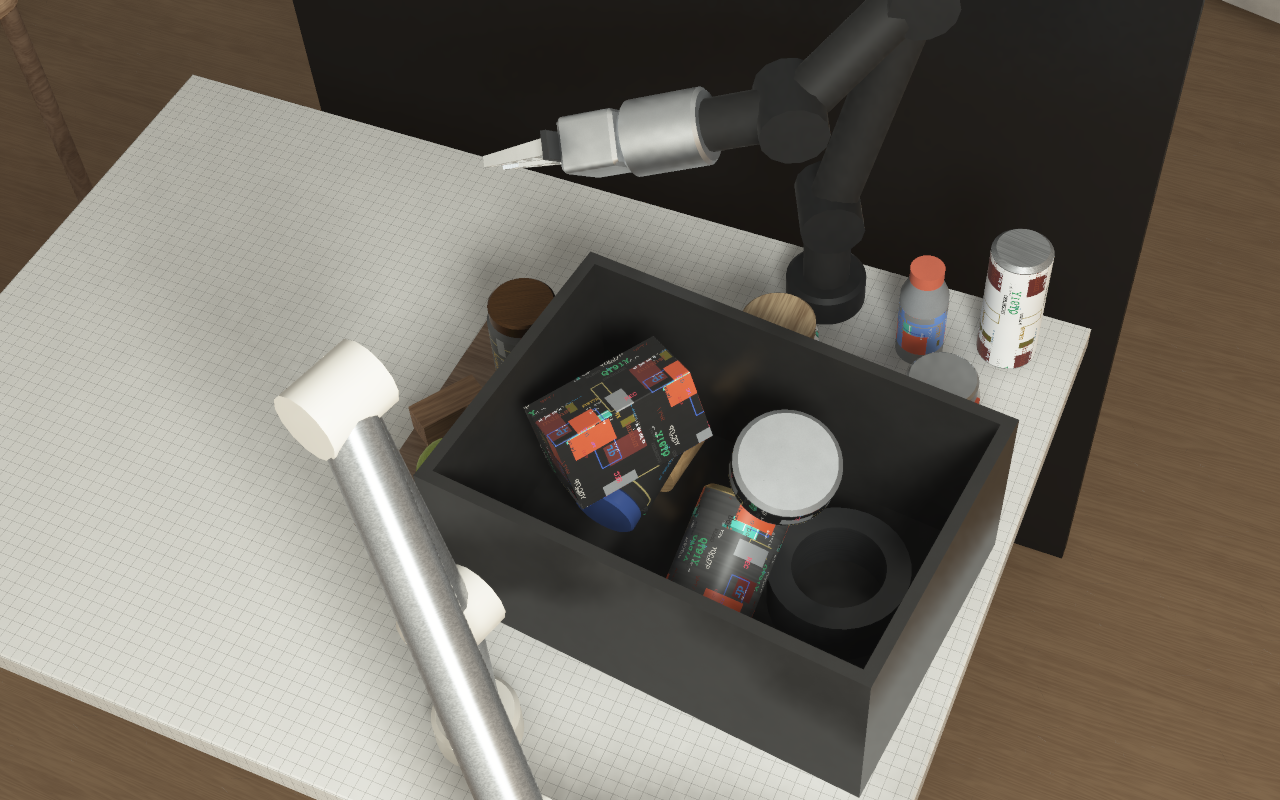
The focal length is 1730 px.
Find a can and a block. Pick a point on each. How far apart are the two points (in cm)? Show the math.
Can: at (1014, 298), depth ≈ 148.0 cm
Block: at (442, 409), depth ≈ 152.6 cm
Gap across the image ≈ 50.4 cm
Depth gap = 152.6 − 148.0 = 4.6 cm
Total distance = √(gap across the image² + depth gap²) = √(50.4² + 4.6²) = 50.6 cm
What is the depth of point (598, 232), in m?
1.691
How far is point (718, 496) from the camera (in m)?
1.344
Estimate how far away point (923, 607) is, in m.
1.243
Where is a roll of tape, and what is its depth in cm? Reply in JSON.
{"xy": [845, 544], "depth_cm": 141.8}
